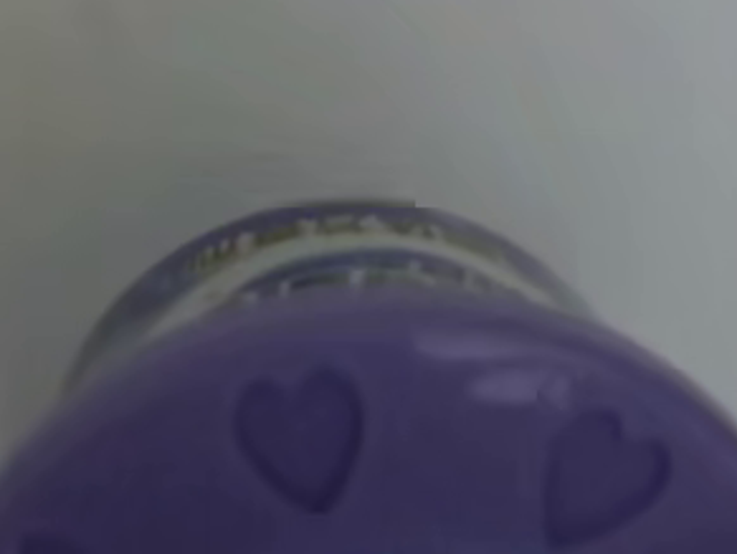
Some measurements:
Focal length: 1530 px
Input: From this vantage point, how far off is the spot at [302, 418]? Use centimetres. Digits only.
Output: 10.3
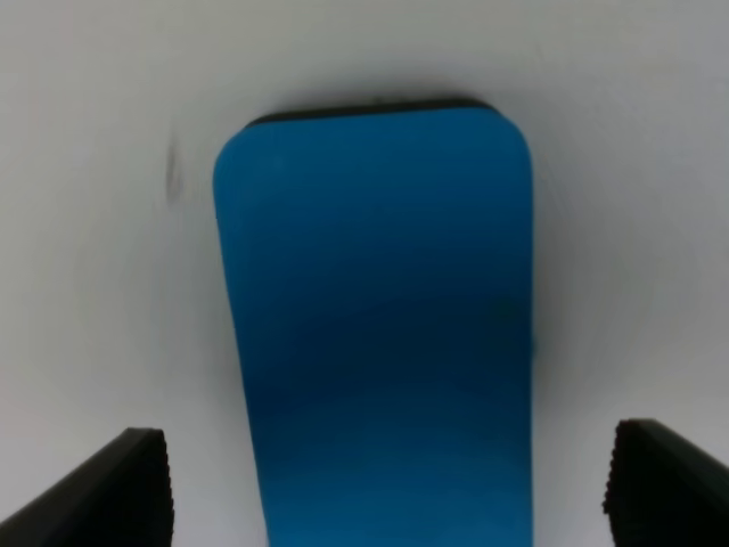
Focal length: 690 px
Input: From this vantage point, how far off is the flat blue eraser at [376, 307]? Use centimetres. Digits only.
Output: 12.4
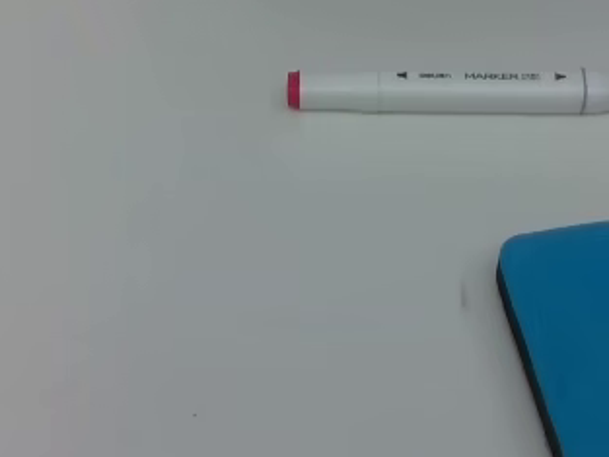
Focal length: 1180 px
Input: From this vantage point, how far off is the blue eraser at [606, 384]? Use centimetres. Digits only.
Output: 37.3
